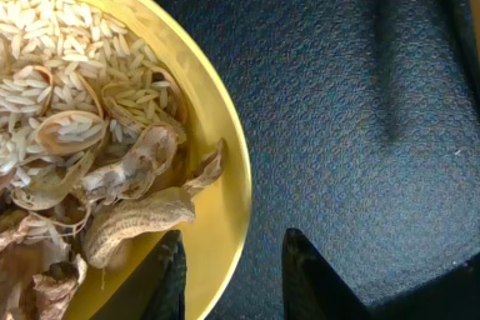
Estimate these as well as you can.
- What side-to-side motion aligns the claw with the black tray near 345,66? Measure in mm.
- That's 40 millimetres to the right.
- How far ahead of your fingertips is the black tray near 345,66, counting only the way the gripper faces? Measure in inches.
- About 2.7 inches, forward only.
